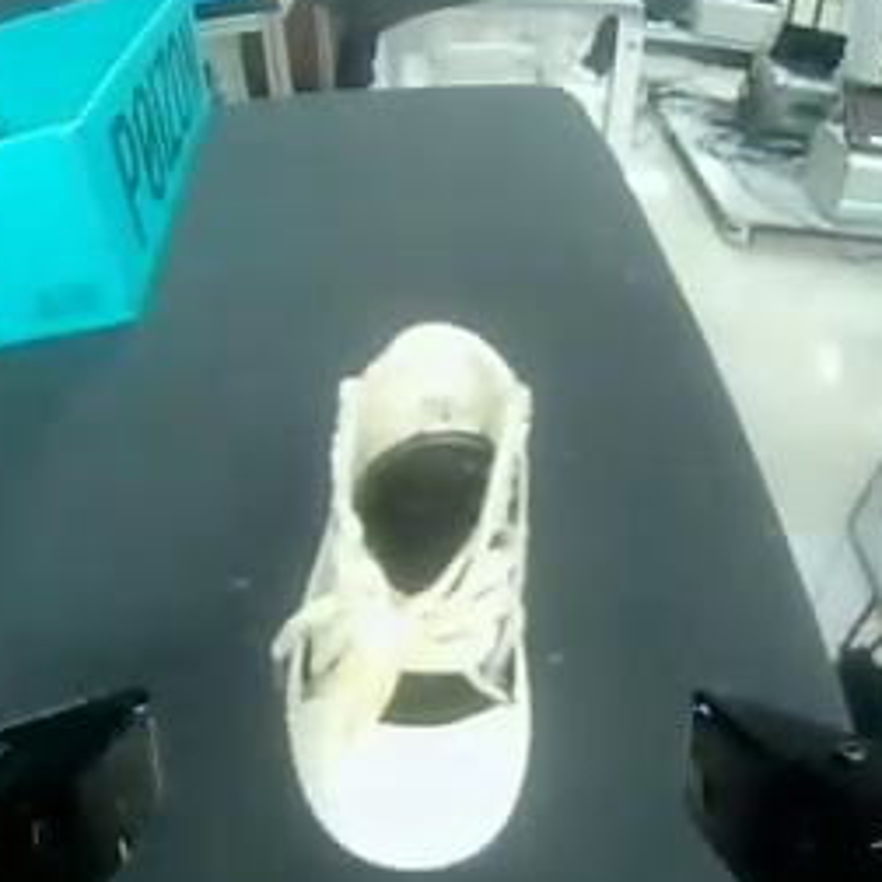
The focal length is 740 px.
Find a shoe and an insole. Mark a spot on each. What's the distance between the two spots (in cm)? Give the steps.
Shoe: pixel (400, 652), depth ≈ 24.9 cm
Insole: pixel (421, 491), depth ≈ 31.5 cm
Difference across the image ≈ 5.2 cm
Depth difference = 31.5 - 24.9 = 6.6 cm
Straight-line distance = √(difference across the image² + depth difference²) = √(5.2² + 6.6²) = 8.4 cm
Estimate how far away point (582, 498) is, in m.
0.38
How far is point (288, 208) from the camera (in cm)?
58.1
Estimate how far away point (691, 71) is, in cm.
258.7
